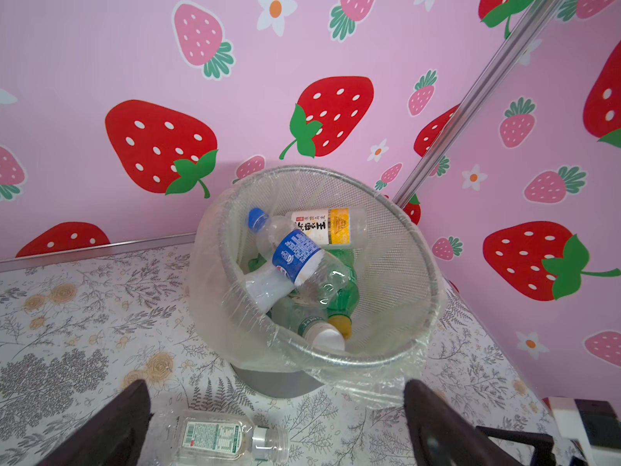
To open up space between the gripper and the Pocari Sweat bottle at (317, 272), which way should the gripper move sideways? Left
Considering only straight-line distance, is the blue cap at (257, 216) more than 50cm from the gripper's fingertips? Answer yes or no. No
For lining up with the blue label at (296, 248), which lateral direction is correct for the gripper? Right
